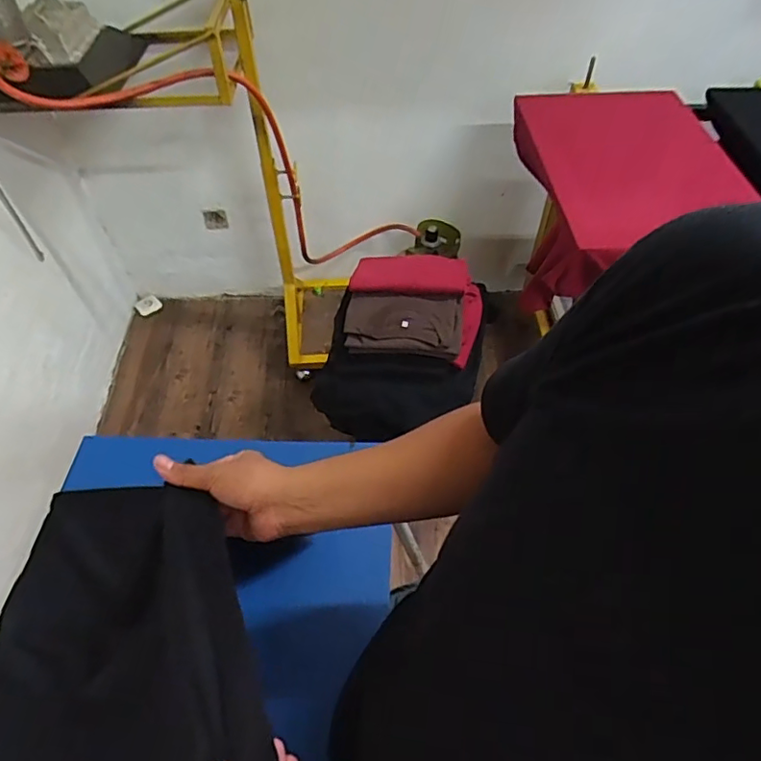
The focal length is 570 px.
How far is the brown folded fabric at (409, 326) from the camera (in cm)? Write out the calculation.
Edges: (343, 324), (461, 328)
True size ≈ 26.0 cm
Apparent size = √((461 − 343)² + (328 − 324)²) = 118 px
Depth = focal length × true size ÷ apparent size = 570 × 26.0 ÷ 118 = 125.6 cm
